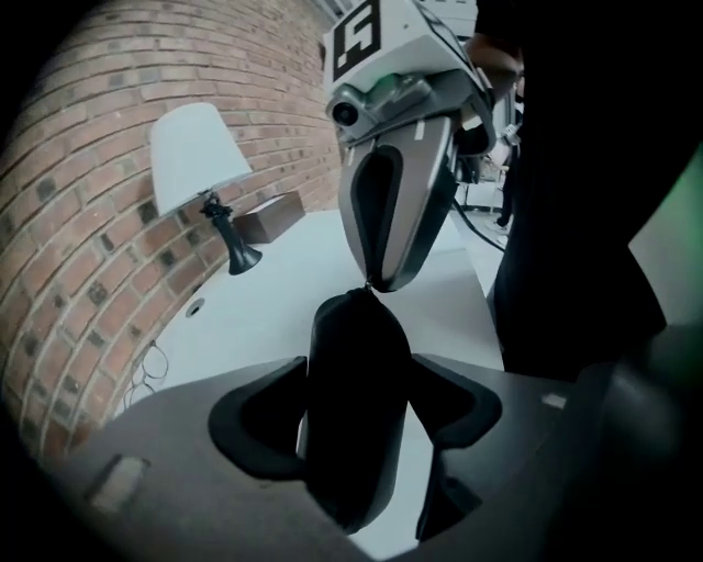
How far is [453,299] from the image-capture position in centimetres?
20.5

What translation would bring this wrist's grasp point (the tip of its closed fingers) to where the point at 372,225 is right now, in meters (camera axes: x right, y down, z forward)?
(0.006, -0.089, 0.009)

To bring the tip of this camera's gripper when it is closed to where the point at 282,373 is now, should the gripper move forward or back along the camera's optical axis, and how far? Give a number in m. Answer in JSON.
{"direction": "back", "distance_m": 0.032}

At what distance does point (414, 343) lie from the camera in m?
0.170

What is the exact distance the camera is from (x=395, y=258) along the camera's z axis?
8.9 cm

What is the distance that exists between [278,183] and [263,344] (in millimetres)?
651

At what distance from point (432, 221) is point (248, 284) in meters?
0.350

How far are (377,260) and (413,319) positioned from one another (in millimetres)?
128

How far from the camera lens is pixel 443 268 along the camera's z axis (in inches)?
9.97

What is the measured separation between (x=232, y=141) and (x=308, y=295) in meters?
0.353

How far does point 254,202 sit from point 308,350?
55.8cm

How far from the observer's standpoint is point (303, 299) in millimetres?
252

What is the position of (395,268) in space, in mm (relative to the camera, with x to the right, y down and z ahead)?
(23, -3, 89)

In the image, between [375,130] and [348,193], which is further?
[348,193]

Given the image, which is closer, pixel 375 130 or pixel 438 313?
pixel 375 130

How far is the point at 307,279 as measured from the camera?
0.289 metres

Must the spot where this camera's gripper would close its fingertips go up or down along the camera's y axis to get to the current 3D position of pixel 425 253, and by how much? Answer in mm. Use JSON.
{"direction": "up", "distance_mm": 66}

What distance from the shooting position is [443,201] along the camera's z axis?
81mm

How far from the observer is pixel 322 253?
13.83 inches

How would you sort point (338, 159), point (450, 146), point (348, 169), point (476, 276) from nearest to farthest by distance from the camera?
point (450, 146)
point (348, 169)
point (476, 276)
point (338, 159)

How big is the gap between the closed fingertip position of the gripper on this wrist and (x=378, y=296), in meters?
0.125

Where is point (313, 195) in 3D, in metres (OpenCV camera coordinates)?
(-0.229, -0.444, 0.871)

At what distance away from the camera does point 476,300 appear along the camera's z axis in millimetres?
196

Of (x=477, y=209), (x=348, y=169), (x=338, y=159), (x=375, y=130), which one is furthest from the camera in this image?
(x=477, y=209)

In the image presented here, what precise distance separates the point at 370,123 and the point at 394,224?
0.247 ft

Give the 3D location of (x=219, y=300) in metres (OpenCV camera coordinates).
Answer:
(-0.282, 0.054, 0.288)
